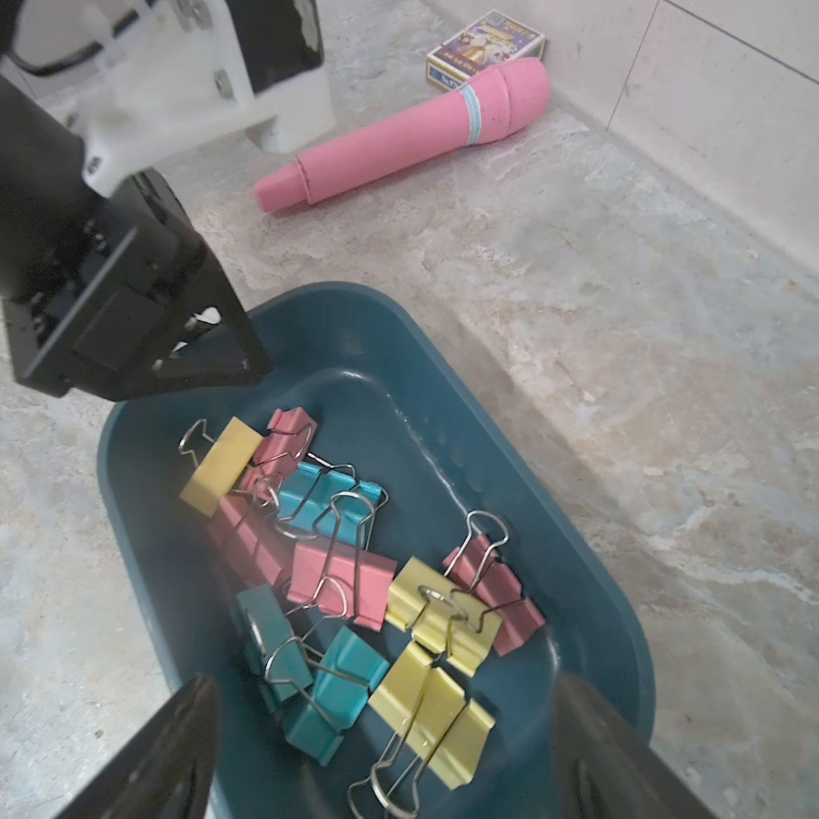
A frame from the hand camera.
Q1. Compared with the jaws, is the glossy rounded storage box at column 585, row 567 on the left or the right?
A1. right

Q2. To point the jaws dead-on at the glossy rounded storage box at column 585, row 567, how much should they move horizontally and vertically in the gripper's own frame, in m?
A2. 0.080 right; 0.040 down

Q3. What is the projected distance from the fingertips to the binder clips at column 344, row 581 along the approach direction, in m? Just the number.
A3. 0.119

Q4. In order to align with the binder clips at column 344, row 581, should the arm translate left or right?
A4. left

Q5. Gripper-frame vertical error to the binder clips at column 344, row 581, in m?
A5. 0.082 down

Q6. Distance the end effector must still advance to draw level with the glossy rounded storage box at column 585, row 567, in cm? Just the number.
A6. 8.1

